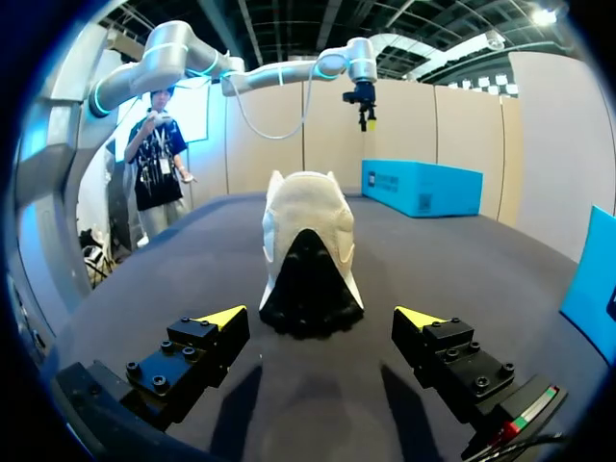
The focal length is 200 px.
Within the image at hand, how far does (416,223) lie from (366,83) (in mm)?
533

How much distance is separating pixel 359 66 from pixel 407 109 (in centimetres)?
159.2

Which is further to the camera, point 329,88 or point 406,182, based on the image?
point 329,88

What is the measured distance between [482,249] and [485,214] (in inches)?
81.29

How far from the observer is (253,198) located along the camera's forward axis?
2.451 ft

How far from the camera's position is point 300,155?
1.853 metres

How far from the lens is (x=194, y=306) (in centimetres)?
17.4

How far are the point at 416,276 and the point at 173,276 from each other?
323mm

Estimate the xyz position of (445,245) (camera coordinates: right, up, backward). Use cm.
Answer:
(21.8, -1.6, -31.0)

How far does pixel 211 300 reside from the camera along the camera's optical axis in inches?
7.35

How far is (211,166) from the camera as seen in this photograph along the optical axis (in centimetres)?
172.2

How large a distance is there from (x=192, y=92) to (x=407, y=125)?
216.4cm

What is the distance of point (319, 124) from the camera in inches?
69.02

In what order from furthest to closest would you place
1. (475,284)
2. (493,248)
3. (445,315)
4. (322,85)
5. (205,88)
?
1. (322,85)
2. (205,88)
3. (493,248)
4. (475,284)
5. (445,315)

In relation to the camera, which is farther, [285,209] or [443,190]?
[443,190]

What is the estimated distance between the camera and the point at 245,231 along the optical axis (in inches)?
15.41

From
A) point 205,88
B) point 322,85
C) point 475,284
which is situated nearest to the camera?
point 475,284

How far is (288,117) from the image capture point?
1.684 metres

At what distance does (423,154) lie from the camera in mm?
1850

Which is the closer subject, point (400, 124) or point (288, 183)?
point (288, 183)

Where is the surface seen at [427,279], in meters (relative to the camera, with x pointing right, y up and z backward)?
(0.131, -0.053, -0.222)

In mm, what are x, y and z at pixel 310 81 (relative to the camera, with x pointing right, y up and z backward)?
(-44, 616, -628)

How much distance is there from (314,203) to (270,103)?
79.09 inches
